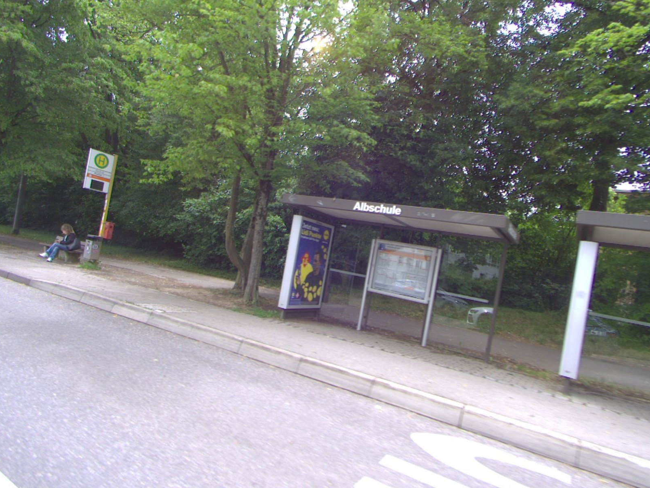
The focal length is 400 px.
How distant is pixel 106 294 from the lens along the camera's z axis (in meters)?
7.84

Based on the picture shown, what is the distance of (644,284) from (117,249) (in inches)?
964

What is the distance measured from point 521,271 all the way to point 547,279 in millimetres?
1116

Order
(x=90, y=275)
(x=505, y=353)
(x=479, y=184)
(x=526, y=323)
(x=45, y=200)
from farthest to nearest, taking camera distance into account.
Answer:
(x=45, y=200) > (x=479, y=184) > (x=526, y=323) > (x=90, y=275) > (x=505, y=353)

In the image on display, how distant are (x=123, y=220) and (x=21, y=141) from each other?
7.47 metres

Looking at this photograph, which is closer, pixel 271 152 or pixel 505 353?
pixel 505 353

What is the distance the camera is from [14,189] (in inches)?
1002

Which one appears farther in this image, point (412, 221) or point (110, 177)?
point (110, 177)

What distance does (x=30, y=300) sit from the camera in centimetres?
730

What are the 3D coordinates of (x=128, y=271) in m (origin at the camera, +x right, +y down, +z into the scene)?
(-6.56, 0.90, 13.69)

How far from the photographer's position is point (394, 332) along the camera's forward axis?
8.96 metres

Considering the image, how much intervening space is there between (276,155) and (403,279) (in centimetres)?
416

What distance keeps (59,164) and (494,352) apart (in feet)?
57.2

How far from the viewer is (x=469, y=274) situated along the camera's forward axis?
1417cm

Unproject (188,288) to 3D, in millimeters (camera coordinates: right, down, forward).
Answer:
(-3718, 1188, 11072)

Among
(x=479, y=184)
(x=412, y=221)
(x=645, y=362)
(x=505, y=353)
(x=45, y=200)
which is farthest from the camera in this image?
(x=45, y=200)

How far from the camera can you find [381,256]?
338 inches

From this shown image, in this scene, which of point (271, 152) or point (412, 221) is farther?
point (271, 152)

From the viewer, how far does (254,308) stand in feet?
30.0

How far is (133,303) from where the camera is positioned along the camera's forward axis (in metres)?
7.03

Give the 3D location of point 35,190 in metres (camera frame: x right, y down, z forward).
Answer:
(-20.66, -3.67, 29.66)

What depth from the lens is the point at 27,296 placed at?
7.67 meters

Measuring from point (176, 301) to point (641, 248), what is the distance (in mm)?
8510
